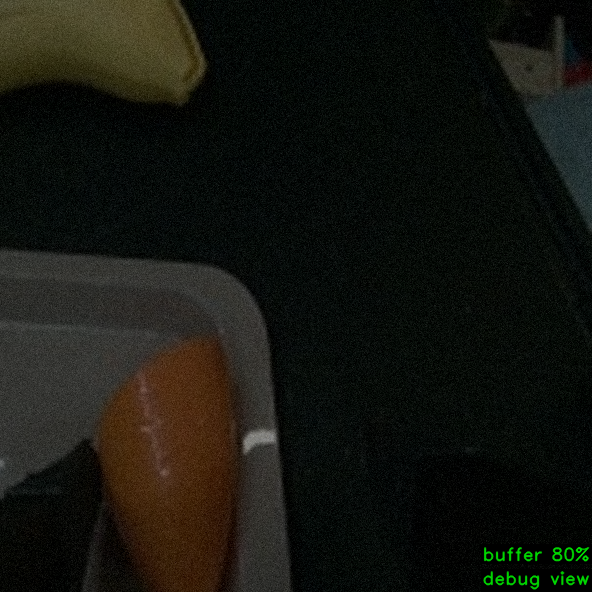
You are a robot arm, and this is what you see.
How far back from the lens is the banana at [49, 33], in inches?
7.3 in.
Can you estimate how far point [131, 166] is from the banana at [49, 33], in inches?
1.6 in.
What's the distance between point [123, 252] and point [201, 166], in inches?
1.4 in.
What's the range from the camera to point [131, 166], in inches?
8.0 in.
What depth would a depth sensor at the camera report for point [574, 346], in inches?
8.1 in.
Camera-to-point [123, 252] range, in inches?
7.6 in.
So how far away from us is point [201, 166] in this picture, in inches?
8.2 in.
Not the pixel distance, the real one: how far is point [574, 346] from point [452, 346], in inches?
1.6 in.
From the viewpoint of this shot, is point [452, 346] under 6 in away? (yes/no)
No.
